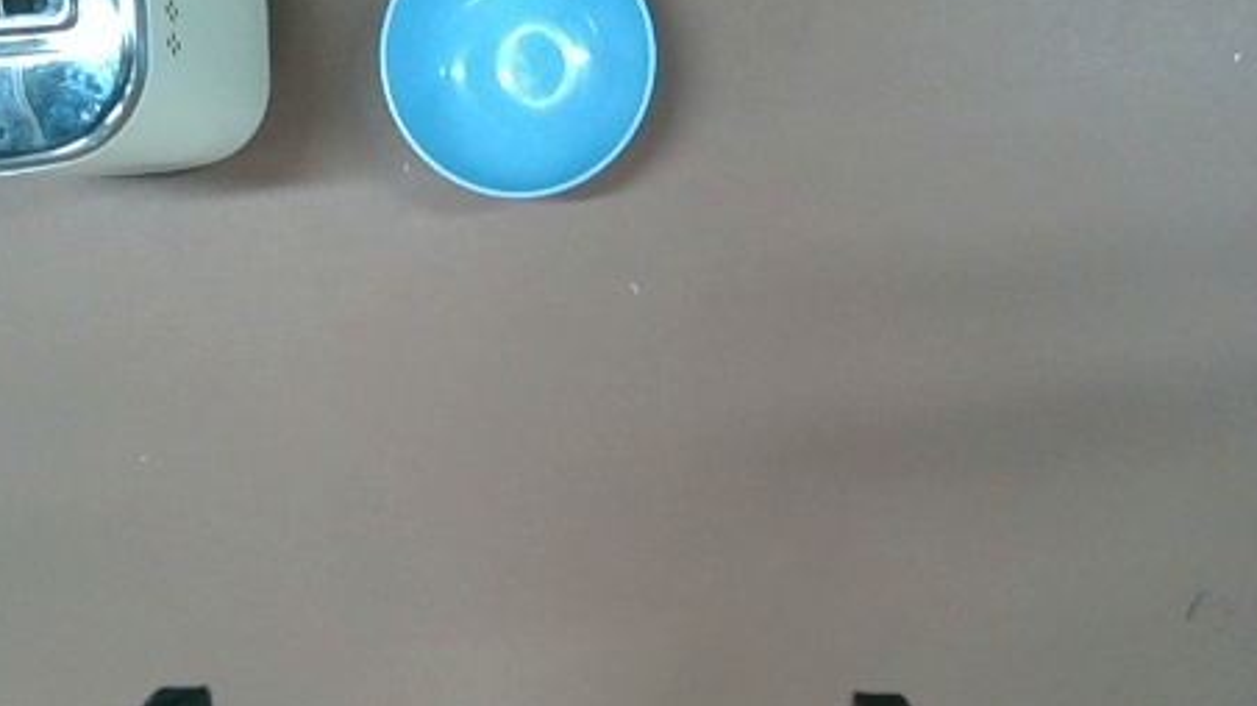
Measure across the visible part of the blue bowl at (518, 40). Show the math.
Actual size ≈ 13.6 cm
Edge pixels: (382, 55), (654, 55)
Size in the image = 654 − 382 = 272 px
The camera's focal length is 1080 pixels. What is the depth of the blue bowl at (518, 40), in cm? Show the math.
Depth = focal length × actual size ÷ size in the image = 1080 × 13.6 ÷ 272 = 54.0 cm
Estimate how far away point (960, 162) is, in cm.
57.6
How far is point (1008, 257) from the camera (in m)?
0.583
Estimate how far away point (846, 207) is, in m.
0.582
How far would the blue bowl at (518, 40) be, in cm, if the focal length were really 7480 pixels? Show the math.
Depth = focal length × actual size ÷ size in the image = 7480 × 13.6 ÷ 272 = 374.0 cm
